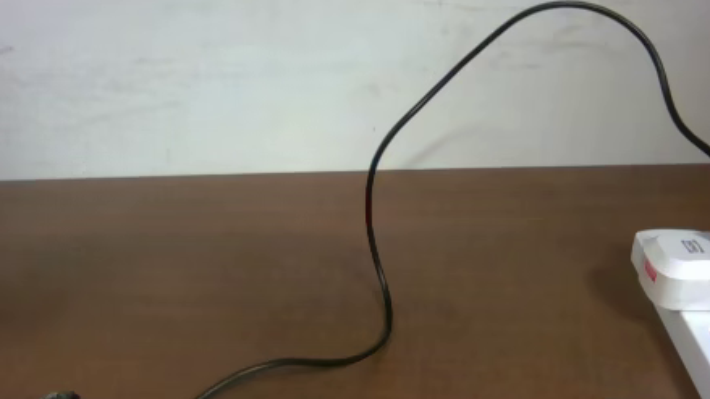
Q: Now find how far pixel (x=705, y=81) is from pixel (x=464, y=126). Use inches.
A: Approx. 9.5 inches.
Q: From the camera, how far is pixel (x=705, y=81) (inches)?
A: Approx. 21.5 inches.
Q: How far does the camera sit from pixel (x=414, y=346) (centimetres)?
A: Approx. 35.7 centimetres.
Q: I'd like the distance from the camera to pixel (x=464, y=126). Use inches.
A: Approx. 23.7 inches.
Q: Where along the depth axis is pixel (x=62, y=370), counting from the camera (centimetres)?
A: Approx. 36.2 centimetres.
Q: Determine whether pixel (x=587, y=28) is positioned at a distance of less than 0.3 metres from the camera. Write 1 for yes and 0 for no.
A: 0
